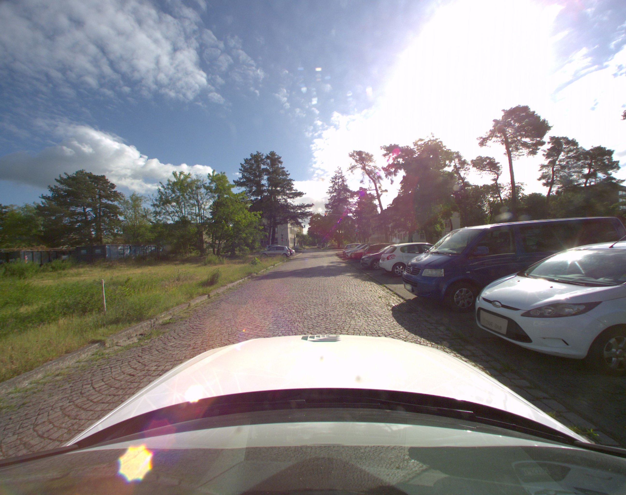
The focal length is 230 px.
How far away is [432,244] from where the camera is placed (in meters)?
6.64

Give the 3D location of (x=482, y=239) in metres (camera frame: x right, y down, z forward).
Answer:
(4.53, -0.19, 6.44)

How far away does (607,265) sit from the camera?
4.07 meters

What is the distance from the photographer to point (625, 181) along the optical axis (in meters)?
38.2

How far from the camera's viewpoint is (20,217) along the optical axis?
50.1m

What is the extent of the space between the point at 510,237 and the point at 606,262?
147 cm

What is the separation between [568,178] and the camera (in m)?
46.4

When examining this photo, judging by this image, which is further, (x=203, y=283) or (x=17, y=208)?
(x=17, y=208)

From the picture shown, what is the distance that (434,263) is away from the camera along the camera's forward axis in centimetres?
533

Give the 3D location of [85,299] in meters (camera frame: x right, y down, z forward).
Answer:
(-5.34, 1.22, 5.38)

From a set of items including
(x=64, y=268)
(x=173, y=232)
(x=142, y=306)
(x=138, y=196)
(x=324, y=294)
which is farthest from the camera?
(x=138, y=196)

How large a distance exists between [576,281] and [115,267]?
22950 mm

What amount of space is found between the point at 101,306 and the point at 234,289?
3871 mm

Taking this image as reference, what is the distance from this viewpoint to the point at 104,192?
54.2 meters

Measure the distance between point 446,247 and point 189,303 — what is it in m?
7.02

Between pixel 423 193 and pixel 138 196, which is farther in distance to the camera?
pixel 138 196

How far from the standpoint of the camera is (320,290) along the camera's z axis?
25.0 feet

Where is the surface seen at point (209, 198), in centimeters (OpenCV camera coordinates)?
(-1150, -504, 2501)

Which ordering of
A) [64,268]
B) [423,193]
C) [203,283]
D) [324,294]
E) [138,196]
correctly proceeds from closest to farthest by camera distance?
[324,294], [203,283], [64,268], [423,193], [138,196]

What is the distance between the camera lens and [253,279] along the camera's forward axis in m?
11.3

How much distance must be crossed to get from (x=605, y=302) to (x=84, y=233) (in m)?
63.7

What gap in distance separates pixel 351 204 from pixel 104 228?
62241mm

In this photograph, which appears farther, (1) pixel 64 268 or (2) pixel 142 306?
(1) pixel 64 268
